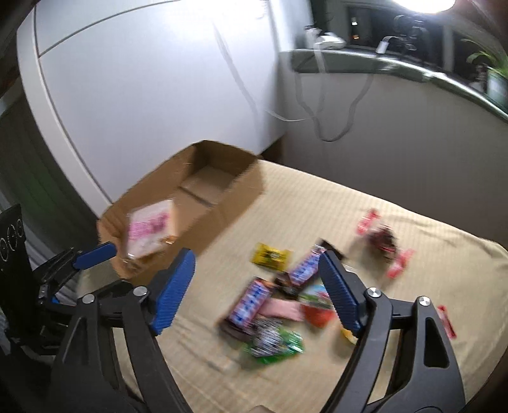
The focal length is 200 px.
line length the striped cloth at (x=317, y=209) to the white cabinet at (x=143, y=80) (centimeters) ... 39.4
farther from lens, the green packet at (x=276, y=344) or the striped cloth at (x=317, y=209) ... striped cloth
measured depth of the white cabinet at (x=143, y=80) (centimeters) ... 27.8
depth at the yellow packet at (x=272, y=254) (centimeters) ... 23.4
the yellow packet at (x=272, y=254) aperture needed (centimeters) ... 2.6
